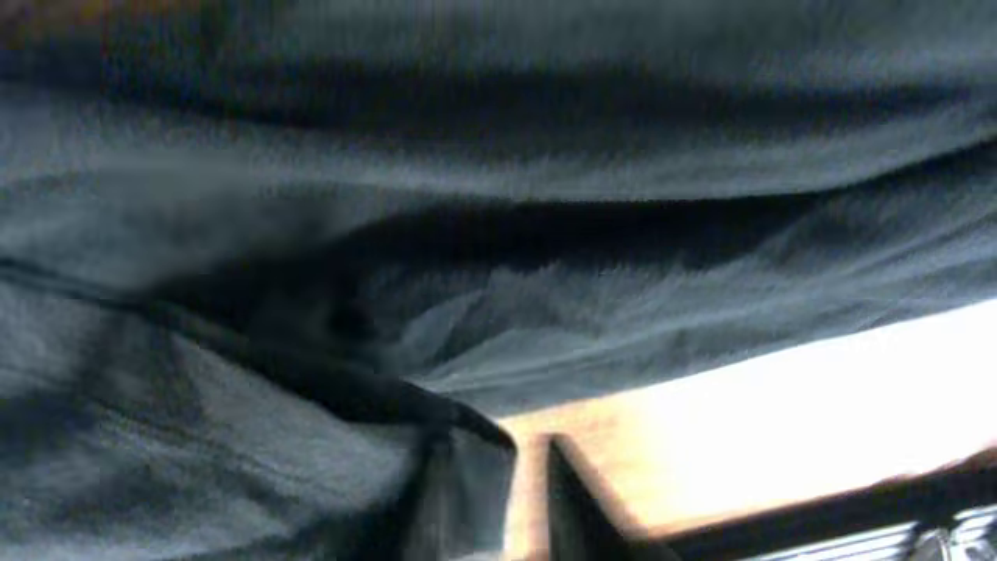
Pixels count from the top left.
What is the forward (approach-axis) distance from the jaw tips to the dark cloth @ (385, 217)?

approx. 4.8 cm

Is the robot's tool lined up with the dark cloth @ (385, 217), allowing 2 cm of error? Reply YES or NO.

NO

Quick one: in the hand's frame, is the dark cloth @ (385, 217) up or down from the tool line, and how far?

3.1 cm up

